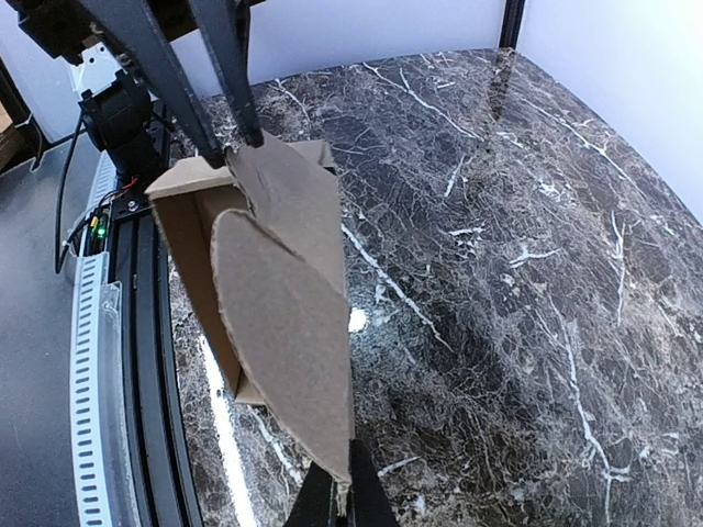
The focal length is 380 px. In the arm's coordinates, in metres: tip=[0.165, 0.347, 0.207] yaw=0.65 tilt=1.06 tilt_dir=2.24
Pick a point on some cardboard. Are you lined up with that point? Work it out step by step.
Cardboard: pixel (249, 227)
Spot straight below the gripper: (342, 455)
Gap right in the image ~ -0.016 m
Gap up in the image ~ 0.037 m
Image right, in the arm's axes = (cos(yaw), sin(yaw)) = (cos(0.65), sin(0.65)) = (0.796, 0.605)
Image up, in the arm's axes = (-sin(yaw), cos(yaw)) = (-0.605, 0.796)
Move = gap right * image right + gap up * image up = -0.016 * (0.796, 0.605) + 0.037 * (-0.605, 0.796) = (-0.035, 0.020) m
Goal = tip + move = (0.165, 0.347) + (-0.035, 0.020) = (0.130, 0.367) m
Distance to move = sqrt((-0.035)**2 + 0.020**2) = 0.040 m
Lined up (within 0.02 m)? 0.040 >= 0.02, so no
